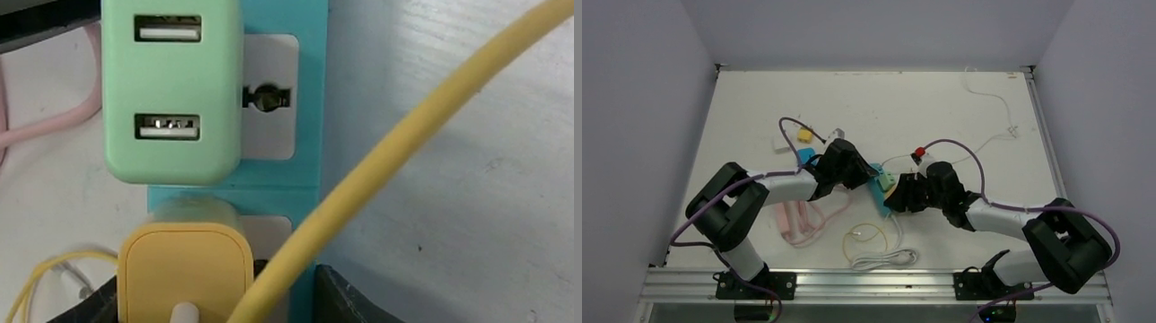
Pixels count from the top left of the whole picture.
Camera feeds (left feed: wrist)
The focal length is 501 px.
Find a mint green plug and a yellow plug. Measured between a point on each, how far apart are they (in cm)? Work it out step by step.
Mint green plug: at (170, 76), depth ≈ 9.9 cm
Yellow plug: at (152, 272), depth ≈ 10.6 cm
Difference across the image ≈ 4.0 cm
Depth difference = 10.6 - 9.9 = 0.7 cm
Total distance = √(difference across the image² + depth difference²) = √(4.0² + 0.7²) = 4.1 cm
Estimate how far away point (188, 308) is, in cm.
10.5
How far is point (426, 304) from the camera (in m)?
0.151
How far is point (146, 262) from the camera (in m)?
0.105
